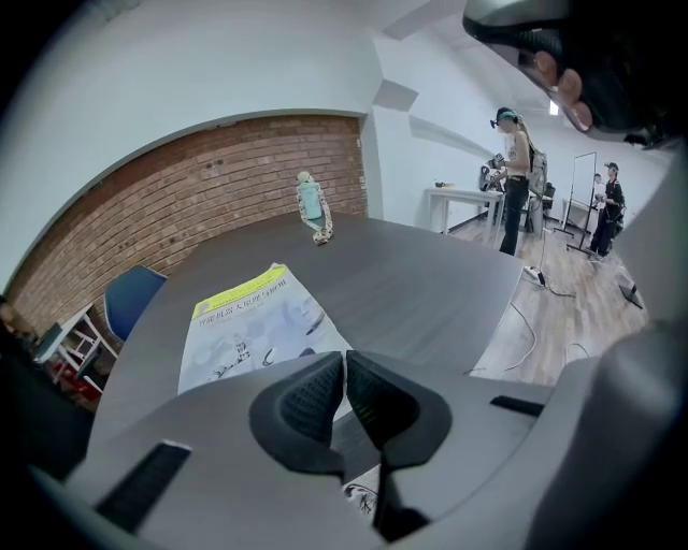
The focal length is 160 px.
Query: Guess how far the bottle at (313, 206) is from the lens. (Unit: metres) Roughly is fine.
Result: The camera is 0.79 m from the bottle at (313, 206).
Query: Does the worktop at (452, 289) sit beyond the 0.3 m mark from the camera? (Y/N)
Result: N
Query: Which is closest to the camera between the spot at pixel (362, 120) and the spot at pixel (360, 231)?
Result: The spot at pixel (360, 231) is nearer the lens.
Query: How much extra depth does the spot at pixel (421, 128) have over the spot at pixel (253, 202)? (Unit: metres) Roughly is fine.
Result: That's about 0.42 m.
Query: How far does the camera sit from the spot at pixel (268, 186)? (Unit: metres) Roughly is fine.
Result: The depth is 1.05 m.
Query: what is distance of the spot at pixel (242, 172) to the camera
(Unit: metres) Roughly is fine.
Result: Roughly 0.92 m from the viewpoint.
